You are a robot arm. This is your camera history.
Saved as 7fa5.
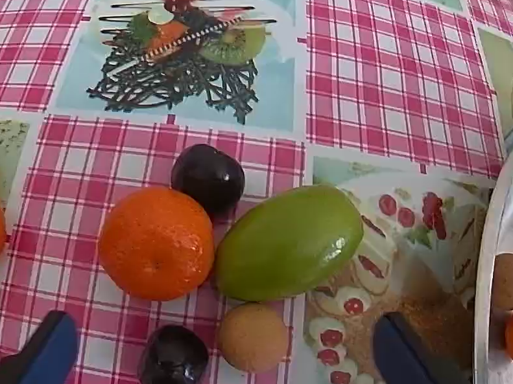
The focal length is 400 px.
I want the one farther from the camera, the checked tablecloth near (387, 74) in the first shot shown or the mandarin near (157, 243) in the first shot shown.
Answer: The checked tablecloth
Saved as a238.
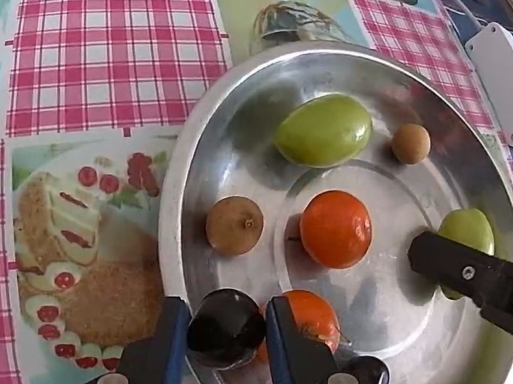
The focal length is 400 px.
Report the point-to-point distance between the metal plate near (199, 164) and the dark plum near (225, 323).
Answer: 75 mm
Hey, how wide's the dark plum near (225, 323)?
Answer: 23 mm
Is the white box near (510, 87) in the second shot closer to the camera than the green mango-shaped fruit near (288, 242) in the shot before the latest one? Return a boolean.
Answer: False
